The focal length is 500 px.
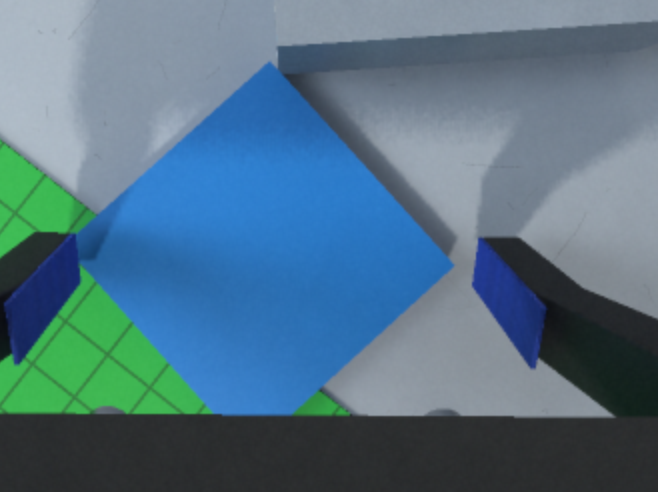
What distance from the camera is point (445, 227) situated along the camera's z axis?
14.7 cm

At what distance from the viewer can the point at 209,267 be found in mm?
136

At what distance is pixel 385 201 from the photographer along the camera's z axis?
138mm

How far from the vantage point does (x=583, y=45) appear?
0.13 meters

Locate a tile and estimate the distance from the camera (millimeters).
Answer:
(261,253), 137 millimeters

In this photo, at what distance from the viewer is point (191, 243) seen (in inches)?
5.30

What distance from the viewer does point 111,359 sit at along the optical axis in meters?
0.14

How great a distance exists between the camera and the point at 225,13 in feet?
0.44
